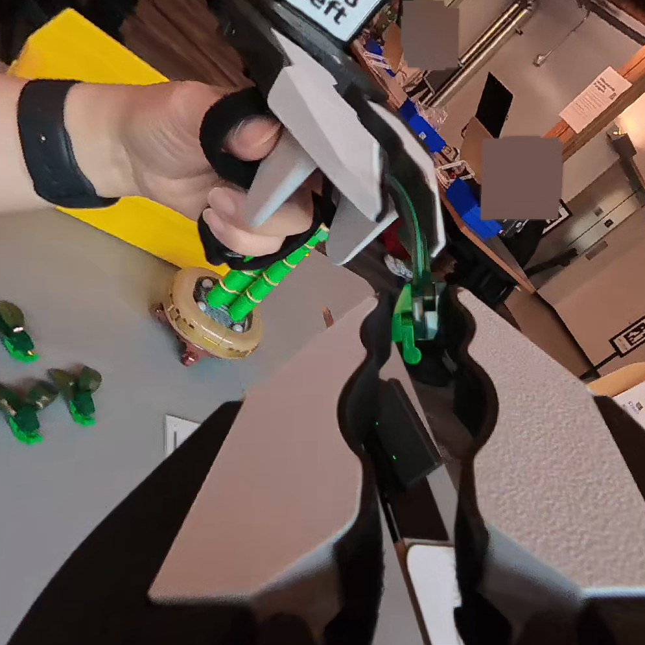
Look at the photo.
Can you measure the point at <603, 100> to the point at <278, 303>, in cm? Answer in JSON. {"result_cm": 349.4}
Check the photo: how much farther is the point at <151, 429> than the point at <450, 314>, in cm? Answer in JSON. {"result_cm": 33.8}
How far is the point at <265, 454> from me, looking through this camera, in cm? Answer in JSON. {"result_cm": 8.6}
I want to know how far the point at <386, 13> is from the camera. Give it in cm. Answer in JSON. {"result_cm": 400.8}
